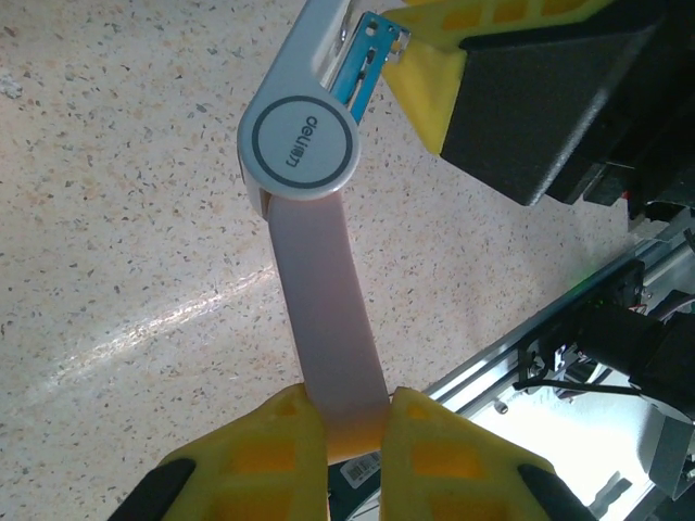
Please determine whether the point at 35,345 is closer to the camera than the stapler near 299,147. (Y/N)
N

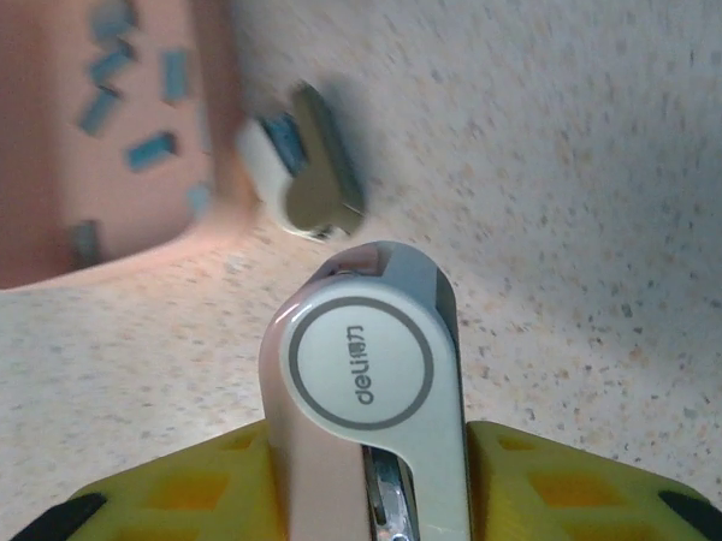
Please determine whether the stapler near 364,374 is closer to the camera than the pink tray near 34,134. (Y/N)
Y

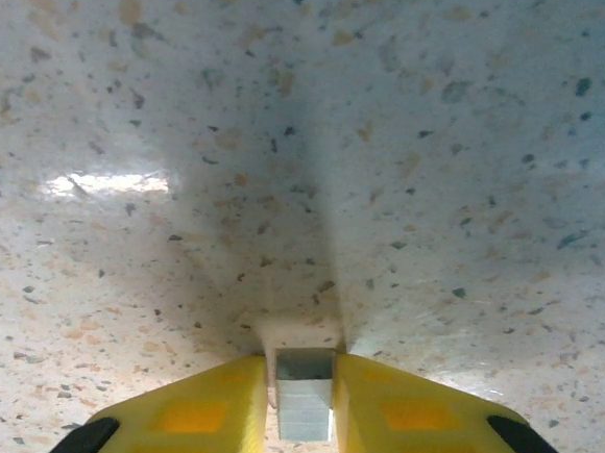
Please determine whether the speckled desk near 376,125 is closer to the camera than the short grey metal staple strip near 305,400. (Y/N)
Y

